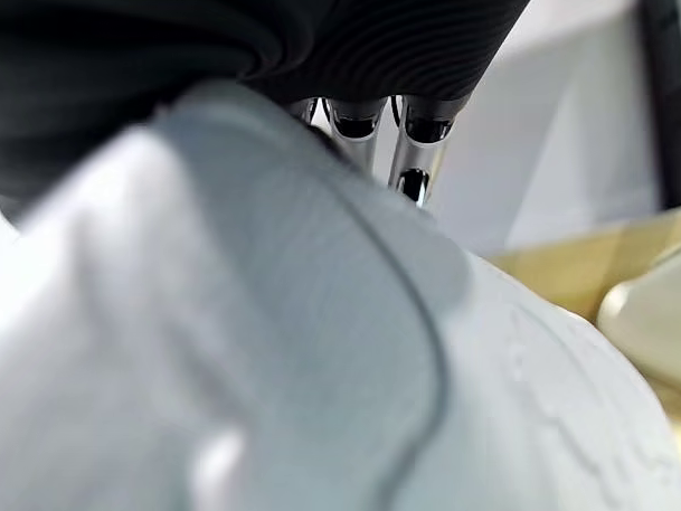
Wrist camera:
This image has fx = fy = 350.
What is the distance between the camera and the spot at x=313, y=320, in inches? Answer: 2.7 in
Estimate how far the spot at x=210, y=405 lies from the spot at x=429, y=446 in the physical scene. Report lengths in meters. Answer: 0.044 m
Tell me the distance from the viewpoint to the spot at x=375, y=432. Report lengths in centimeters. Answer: 6.7 cm
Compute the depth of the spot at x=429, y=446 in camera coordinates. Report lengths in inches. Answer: 2.8 in
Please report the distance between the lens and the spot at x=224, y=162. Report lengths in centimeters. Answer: 6.7 cm
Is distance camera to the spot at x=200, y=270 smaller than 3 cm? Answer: no
